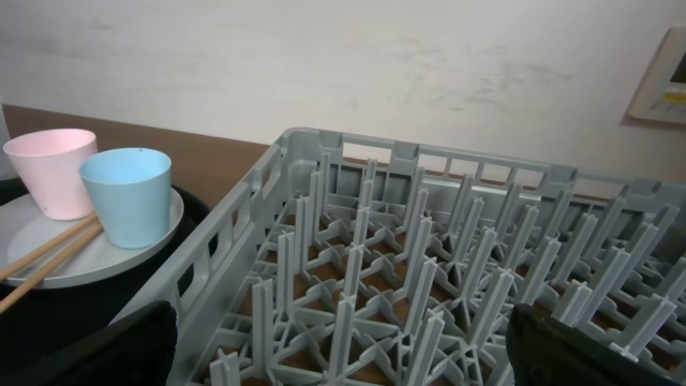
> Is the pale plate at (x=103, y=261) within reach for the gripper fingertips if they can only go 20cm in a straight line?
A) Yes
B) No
B) No
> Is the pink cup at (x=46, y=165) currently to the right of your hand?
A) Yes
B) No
B) No
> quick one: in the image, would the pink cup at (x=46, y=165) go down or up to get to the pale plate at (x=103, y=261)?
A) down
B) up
A) down
